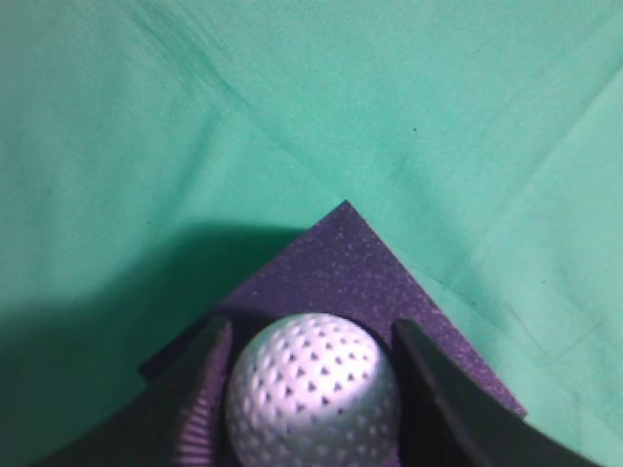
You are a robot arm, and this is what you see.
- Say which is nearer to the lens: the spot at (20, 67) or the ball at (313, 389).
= ball at (313, 389)
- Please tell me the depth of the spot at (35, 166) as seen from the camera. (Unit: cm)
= 25.3
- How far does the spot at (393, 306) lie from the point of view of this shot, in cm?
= 14.7
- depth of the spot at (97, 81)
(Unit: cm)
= 26.0
